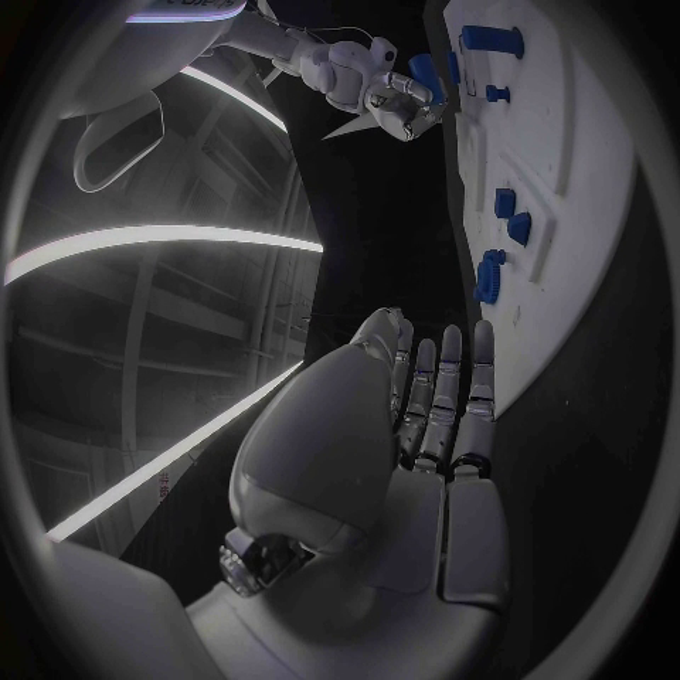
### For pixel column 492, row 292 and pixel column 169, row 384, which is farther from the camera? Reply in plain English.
Seen from the camera, of pixel column 492, row 292 and pixel column 169, row 384 the further one is pixel column 169, row 384.

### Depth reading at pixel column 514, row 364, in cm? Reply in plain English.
Pixel column 514, row 364 is at a depth of 11.8 centimeters.

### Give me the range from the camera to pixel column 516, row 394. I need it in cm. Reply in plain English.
From the look of it, pixel column 516, row 394 is 11.2 centimeters from the camera.

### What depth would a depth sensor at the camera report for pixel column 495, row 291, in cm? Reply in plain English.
From the look of it, pixel column 495, row 291 is 15.4 centimeters from the camera.

